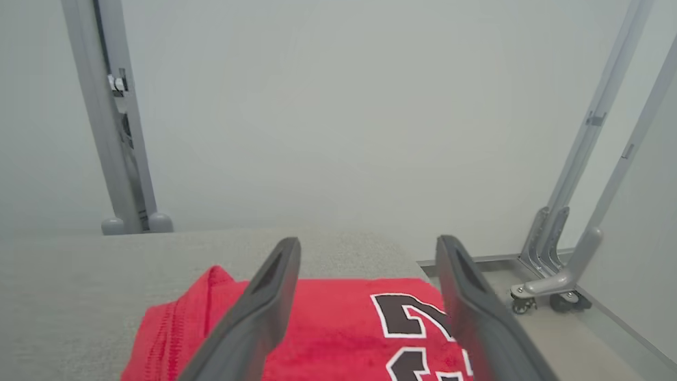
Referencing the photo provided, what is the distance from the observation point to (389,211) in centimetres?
77.3

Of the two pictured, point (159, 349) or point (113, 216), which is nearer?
point (159, 349)

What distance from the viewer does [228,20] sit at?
56.5cm

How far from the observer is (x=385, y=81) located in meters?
0.65

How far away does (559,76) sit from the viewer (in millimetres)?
718

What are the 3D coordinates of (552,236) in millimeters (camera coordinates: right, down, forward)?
(592, 125, 882)

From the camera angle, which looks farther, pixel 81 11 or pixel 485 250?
pixel 485 250

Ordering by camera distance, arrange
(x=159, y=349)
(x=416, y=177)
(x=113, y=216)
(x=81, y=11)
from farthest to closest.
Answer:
1. (x=416, y=177)
2. (x=113, y=216)
3. (x=81, y=11)
4. (x=159, y=349)

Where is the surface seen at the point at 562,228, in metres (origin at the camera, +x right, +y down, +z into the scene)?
(0.606, 0.102, 0.863)

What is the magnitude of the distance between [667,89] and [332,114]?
0.64 meters

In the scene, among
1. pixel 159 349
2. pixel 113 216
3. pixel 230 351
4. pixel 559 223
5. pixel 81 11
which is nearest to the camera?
pixel 230 351

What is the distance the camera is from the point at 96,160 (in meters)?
0.60

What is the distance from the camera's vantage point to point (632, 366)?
656 millimetres

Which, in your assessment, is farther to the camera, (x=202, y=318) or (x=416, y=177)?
(x=416, y=177)

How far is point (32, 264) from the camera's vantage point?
0.32m

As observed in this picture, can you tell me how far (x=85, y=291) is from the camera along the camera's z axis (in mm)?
288

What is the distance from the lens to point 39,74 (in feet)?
1.75

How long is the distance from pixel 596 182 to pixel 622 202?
138 mm

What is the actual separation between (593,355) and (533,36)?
0.71 m

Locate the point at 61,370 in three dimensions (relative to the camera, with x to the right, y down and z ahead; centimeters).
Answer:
(-18.2, 11.8, 21.8)

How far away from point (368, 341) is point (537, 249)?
0.89m

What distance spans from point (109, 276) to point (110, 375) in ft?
0.39

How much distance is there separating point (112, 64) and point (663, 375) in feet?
3.85
